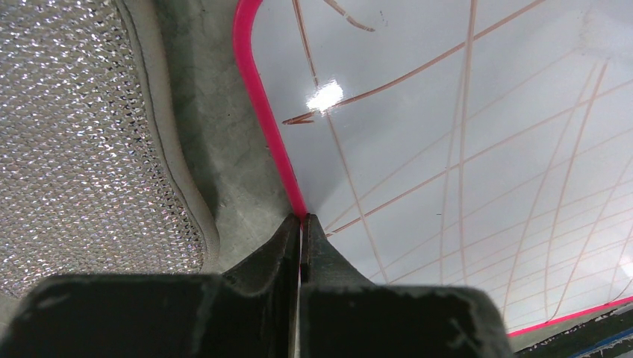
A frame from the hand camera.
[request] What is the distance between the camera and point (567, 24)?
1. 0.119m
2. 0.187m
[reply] 1
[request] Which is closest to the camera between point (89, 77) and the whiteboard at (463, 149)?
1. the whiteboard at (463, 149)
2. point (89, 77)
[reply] 2
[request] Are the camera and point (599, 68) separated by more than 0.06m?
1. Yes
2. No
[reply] 1
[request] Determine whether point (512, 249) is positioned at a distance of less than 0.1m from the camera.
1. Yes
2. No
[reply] 2
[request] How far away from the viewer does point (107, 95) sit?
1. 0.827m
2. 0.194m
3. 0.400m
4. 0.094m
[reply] 4
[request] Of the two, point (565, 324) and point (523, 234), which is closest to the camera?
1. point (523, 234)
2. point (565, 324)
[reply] 1
